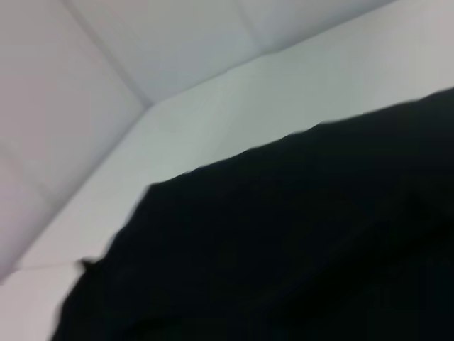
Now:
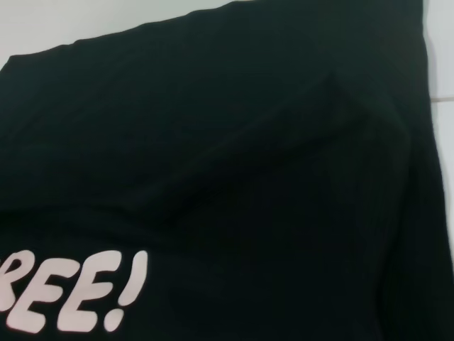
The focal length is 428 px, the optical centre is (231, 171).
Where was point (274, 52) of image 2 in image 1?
[357, 168]
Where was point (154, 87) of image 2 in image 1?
[258, 206]
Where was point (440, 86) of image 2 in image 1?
out of view
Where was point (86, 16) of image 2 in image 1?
[200, 147]
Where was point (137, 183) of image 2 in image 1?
[250, 293]
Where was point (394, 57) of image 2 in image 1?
out of view
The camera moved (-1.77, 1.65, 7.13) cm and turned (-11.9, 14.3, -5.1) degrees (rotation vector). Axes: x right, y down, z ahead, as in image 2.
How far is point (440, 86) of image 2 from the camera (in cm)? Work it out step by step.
Same point in image 1: out of view, so can't triangulate
Estimated depth ≈ 30.6 cm
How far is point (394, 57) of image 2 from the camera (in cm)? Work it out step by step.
Same point in image 1: out of view, so can't triangulate
Estimated depth ≈ 33.9 cm
